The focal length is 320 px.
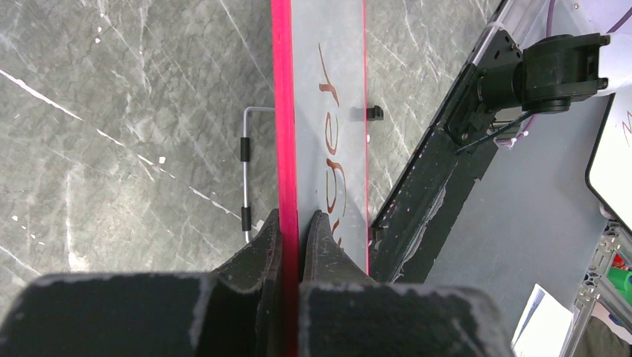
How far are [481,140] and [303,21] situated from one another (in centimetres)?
43.5

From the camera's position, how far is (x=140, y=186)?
0.315 m

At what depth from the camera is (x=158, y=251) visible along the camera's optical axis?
1.068 feet

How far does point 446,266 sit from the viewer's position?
19.19 inches

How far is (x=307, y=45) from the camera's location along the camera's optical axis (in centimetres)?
13.4

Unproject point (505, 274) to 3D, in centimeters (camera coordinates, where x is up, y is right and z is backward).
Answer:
(-16.2, 32.8, -54.8)

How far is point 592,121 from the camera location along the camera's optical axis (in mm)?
638

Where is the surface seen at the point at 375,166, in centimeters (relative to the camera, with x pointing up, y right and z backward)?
(1.9, 8.0, -42.7)

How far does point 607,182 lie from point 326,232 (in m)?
0.753

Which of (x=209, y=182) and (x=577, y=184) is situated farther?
(x=577, y=184)

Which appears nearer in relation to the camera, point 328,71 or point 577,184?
point 328,71

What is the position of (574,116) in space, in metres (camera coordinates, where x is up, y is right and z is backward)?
(0.124, 0.500, -0.612)

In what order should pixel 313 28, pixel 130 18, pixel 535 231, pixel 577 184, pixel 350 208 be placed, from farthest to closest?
pixel 577 184 → pixel 535 231 → pixel 130 18 → pixel 350 208 → pixel 313 28

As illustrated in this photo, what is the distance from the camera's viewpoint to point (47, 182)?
0.284 metres

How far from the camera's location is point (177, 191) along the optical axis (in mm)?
329

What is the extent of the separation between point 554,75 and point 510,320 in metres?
0.420

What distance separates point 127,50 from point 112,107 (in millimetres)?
56

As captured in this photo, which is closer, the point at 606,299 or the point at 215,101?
the point at 215,101

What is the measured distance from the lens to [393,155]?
0.438m

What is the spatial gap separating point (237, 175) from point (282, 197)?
0.833 feet

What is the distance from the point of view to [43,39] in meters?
0.278

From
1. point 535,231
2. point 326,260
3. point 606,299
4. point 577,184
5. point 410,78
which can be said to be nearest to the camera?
point 326,260

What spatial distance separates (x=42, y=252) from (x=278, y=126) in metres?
0.304
